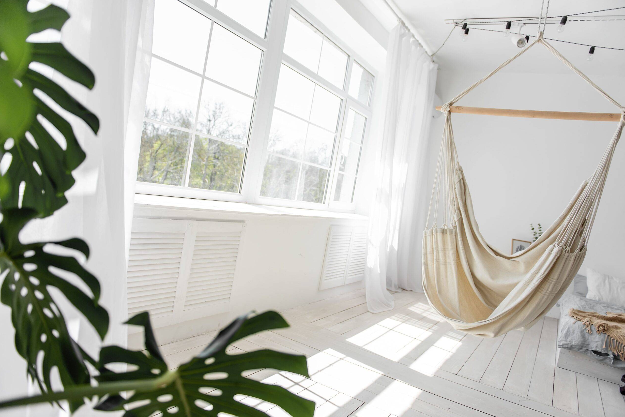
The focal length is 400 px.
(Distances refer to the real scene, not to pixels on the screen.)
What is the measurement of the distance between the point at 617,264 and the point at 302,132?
131 inches

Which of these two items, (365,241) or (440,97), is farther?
(440,97)

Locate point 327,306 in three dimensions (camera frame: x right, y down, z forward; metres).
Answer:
(0.12, 0.79, 3.24)

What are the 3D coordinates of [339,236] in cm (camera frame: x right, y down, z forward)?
(24, 25, 352)

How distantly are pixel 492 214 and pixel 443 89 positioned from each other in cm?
158

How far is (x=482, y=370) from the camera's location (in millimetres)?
2401

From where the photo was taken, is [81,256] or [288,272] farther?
[288,272]

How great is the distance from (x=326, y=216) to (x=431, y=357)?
1292 mm

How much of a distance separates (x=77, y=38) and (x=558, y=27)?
3180 mm

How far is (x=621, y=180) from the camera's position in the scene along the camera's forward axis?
3.94m

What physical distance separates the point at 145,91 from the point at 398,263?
11.2 ft

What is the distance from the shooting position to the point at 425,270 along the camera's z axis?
2.42 metres

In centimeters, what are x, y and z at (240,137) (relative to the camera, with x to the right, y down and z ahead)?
(-48, -48, 269)

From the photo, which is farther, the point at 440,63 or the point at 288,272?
the point at 440,63

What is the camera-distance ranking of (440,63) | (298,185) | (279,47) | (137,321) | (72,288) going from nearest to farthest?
(137,321), (72,288), (279,47), (298,185), (440,63)

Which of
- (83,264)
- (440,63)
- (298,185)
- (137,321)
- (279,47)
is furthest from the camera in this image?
(440,63)

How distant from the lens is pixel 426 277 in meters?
2.41

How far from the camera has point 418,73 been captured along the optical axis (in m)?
4.00

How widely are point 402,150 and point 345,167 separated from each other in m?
0.59

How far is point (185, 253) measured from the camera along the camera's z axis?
2027mm

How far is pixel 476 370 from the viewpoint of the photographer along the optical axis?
2383mm

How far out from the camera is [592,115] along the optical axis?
7.03 ft

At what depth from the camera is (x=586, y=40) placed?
346 centimetres
